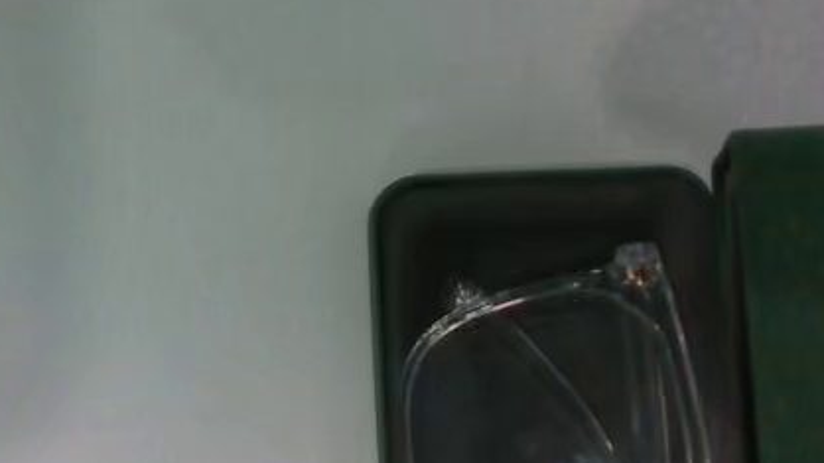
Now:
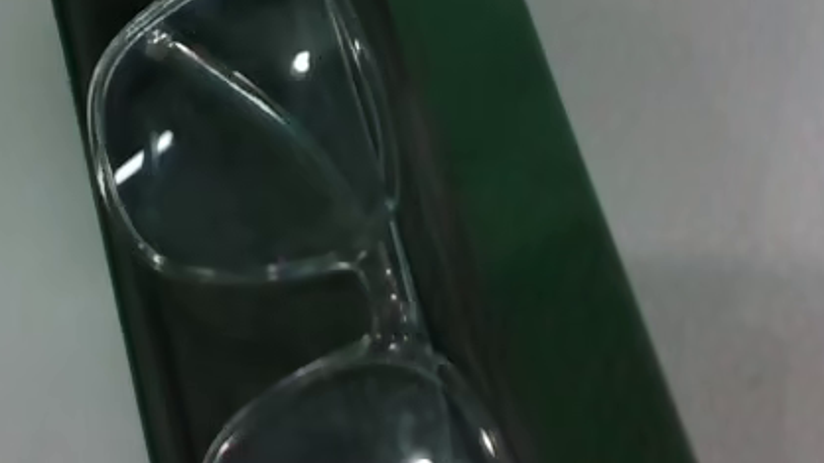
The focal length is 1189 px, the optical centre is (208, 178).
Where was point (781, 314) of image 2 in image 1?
out of view
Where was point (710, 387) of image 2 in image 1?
out of view
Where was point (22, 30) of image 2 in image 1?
[329, 220]
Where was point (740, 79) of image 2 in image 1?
out of view
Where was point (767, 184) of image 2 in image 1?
out of view
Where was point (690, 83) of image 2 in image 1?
out of view
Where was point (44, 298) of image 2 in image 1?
out of view
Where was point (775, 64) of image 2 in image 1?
out of view
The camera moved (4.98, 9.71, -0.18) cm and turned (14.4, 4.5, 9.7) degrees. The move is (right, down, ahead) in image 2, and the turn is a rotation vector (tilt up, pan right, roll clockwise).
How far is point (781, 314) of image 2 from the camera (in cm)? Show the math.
Match in image 1: out of view, so can't triangulate
Depth ≈ 21.9 cm
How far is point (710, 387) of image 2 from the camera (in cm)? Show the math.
Match in image 1: out of view, so can't triangulate
Depth ≈ 21.5 cm
